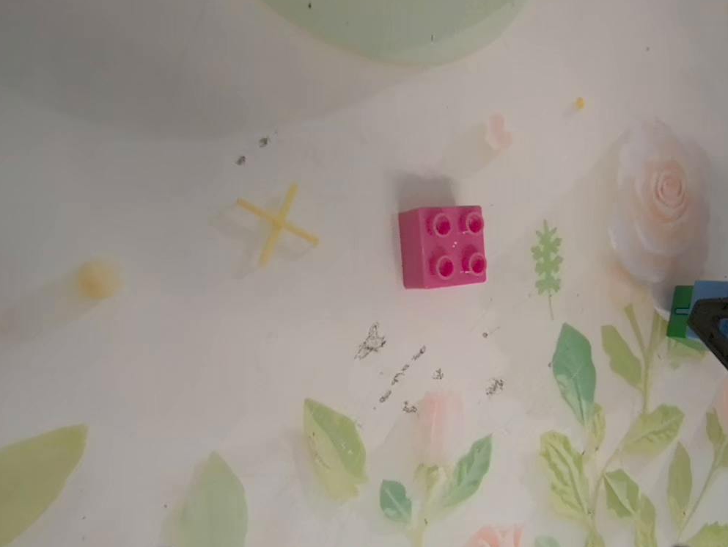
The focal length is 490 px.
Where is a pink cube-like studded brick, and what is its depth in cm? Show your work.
Location: (439, 233)
Opposite edges: (401, 250), (484, 243)
Span in pixels = sqrt((484 - 401)^2 + (250 - 243)^2) = 83 px
Actual span: about 3.6 cm
Distance from the camera = focal length * actual span / span in pixels = 490 * 3.6 / 83 = 21.3 cm
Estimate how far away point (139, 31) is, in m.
0.167
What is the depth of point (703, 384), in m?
0.329
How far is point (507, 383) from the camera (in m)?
0.247
